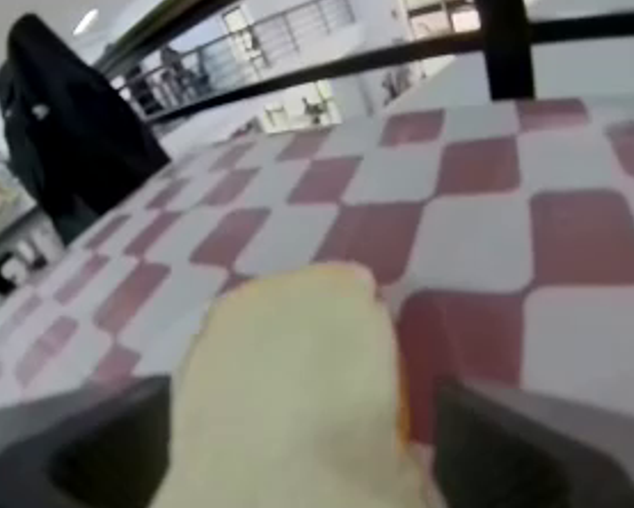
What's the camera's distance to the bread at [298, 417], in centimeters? That's 12.5 cm.
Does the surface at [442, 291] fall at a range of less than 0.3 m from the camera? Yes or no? yes
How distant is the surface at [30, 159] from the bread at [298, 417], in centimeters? About 83.6 cm apart.
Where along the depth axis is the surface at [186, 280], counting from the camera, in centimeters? Looks like 28.9 cm.
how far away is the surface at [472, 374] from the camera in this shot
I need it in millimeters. Approximately 155 mm.
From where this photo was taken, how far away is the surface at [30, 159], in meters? About 0.604 m.
